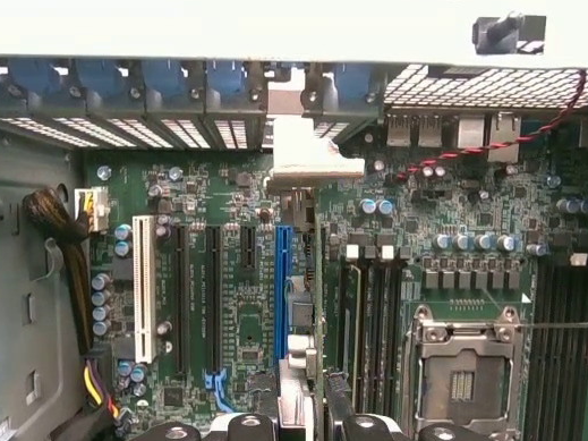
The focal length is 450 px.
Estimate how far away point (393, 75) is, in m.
0.171
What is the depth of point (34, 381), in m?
0.216
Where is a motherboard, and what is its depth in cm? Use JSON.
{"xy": [395, 270], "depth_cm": 26.7}
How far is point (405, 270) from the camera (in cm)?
27.1
